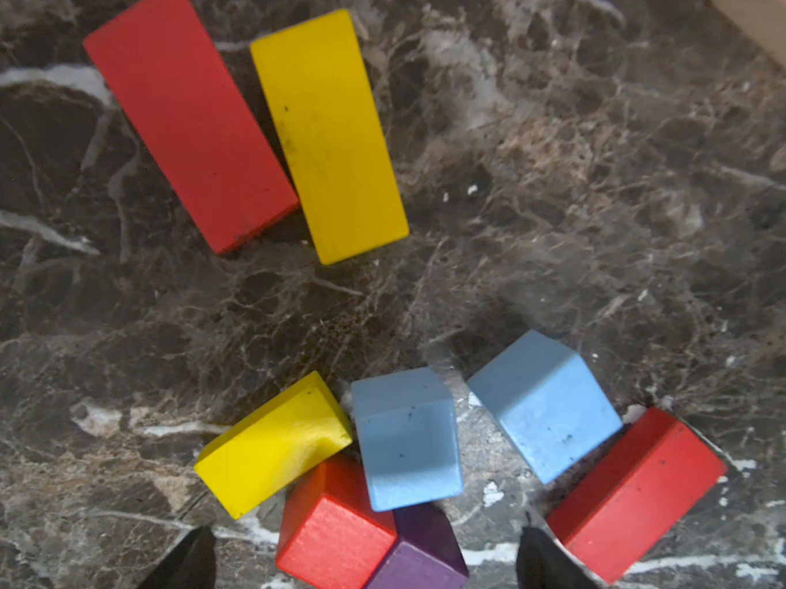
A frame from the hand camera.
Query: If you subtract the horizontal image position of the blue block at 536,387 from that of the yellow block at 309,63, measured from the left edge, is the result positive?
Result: No
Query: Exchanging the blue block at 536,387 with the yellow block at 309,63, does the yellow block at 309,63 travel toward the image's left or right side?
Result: Right
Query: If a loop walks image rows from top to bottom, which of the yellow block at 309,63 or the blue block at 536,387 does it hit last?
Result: The blue block
